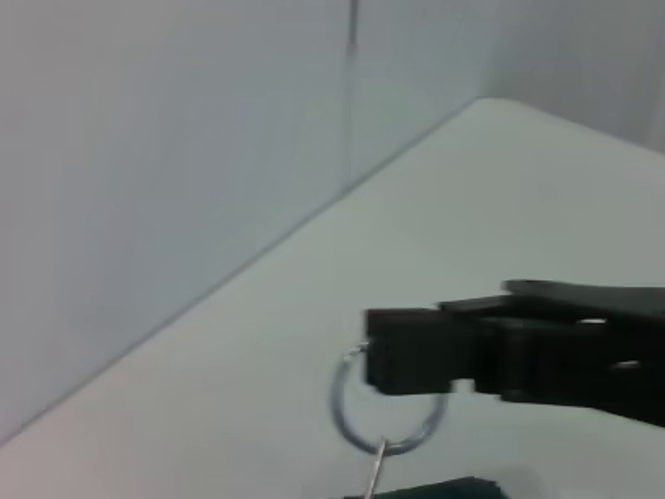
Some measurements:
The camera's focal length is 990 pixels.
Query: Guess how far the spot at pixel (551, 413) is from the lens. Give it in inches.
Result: About 20.7 in.
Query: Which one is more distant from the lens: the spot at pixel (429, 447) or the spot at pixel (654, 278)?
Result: The spot at pixel (654, 278).
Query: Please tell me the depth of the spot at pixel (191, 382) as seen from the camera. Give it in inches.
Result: About 20.8 in.
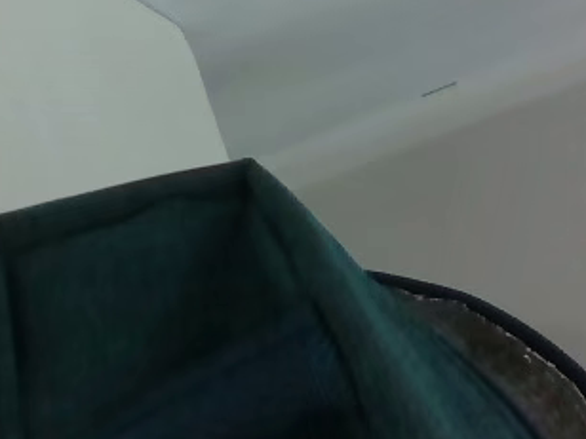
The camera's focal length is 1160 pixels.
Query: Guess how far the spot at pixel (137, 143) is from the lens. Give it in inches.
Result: About 26.7 in.
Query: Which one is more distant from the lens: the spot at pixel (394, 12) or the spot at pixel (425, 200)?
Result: The spot at pixel (425, 200).
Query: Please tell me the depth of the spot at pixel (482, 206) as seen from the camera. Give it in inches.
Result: About 62.3 in.
